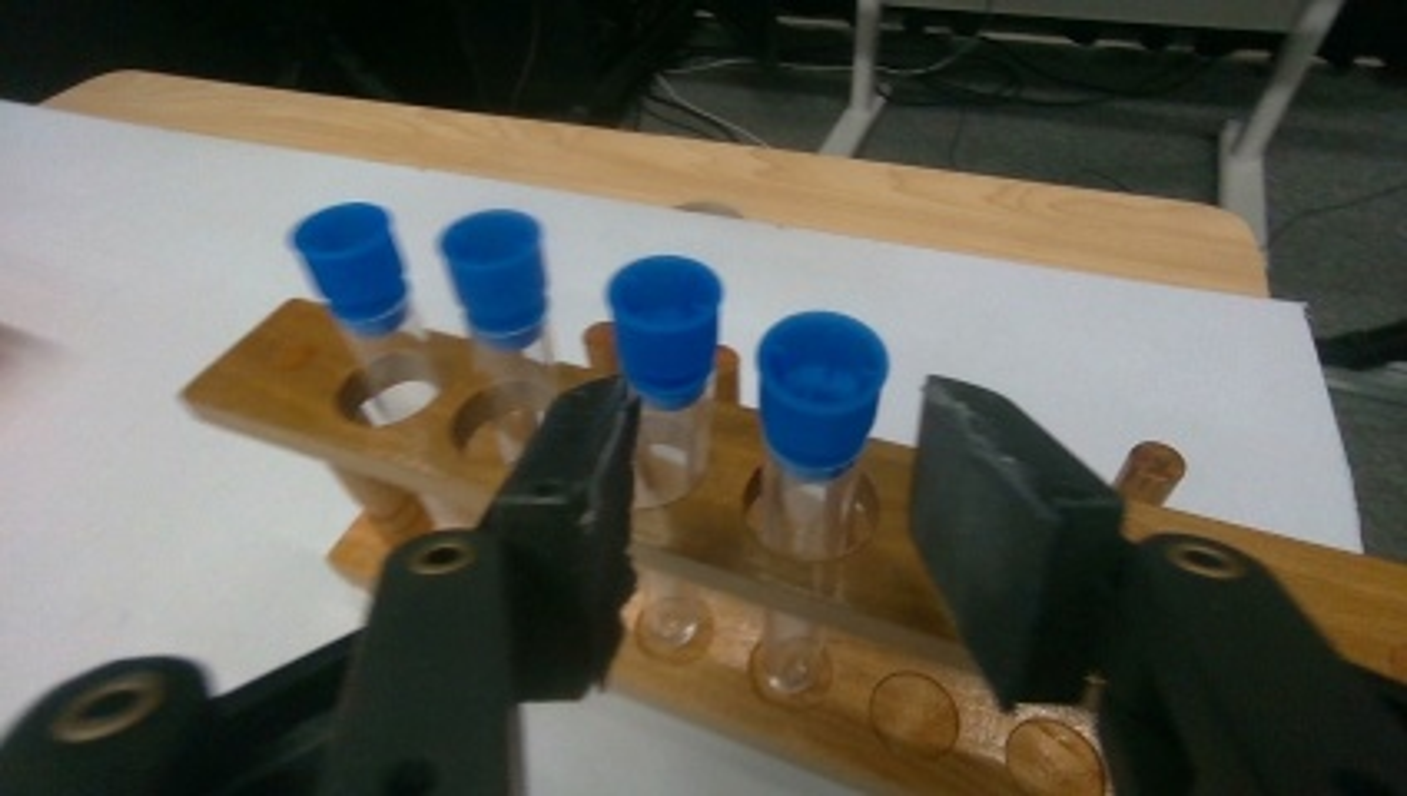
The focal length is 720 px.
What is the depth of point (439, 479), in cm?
13.4
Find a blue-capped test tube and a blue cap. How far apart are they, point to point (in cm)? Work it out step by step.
Blue-capped test tube: at (489, 240), depth ≈ 11.6 cm
Blue cap: at (665, 290), depth ≈ 10.2 cm
Offset in the image plane ≈ 3.1 cm
Depth offset = 11.6 - 10.2 = 1.4 cm
Total distance = √(offset in the image plane² + depth offset²) = √(3.1² + 1.4²) = 3.4 cm
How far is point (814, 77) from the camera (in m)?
1.824
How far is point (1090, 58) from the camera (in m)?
1.733
